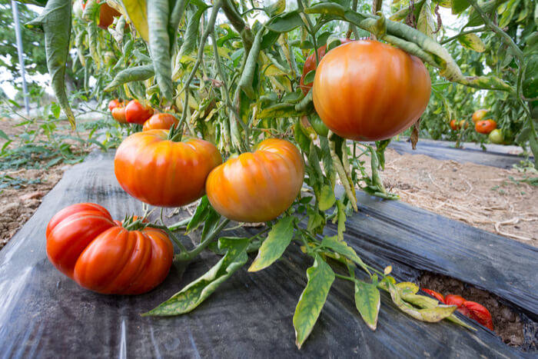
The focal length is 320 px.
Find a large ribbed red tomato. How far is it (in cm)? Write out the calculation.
Position in the image: (107, 250)
Edge pixels: (46, 232), (167, 272)
Apparent size = sqrt((167 - 46)^2 + (272 - 232)^2) = 127 px
Physical size ≈ 11.8 cm
Depth = focal length * physical size / apparent size = 320 * 11.8 / 127 = 29.7 cm
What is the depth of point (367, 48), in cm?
22.0
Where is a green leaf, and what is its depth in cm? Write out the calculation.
Position in the image: (206, 280)
Edge pixels: (142, 315), (248, 241)
Apparent size = sqrt((248 - 142)^2 + (315 - 241)^2) = 129 px
Physical size ≈ 11.9 cm
Depth = focal length * physical size / apparent size = 320 * 11.9 / 129 = 29.5 cm
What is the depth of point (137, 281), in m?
0.298
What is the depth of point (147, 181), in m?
0.271
